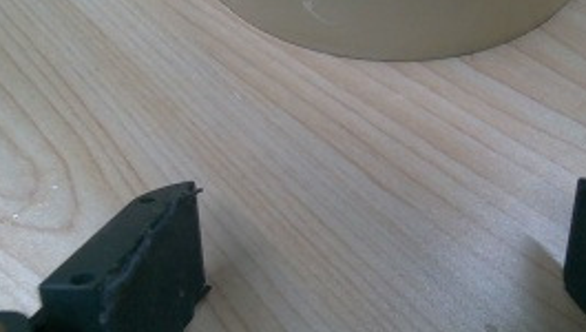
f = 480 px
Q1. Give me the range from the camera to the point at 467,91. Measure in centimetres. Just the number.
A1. 12.3

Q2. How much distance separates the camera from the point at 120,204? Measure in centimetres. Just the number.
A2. 11.5

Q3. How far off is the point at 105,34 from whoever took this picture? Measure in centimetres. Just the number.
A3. 14.4

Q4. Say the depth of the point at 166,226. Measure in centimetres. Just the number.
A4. 7.0

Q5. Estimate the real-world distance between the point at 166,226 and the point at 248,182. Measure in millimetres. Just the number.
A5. 46

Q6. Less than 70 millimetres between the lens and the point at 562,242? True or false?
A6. false

